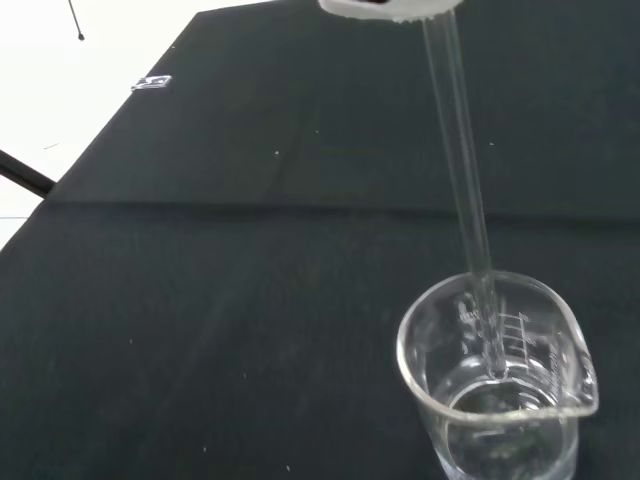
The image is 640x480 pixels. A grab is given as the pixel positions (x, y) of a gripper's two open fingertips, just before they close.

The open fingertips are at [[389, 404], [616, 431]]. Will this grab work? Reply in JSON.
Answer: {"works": true}

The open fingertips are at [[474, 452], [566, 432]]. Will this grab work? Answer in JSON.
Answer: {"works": false, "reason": "too_narrow"}

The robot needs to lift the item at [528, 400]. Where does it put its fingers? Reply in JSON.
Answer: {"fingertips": [[383, 390], [611, 366]]}

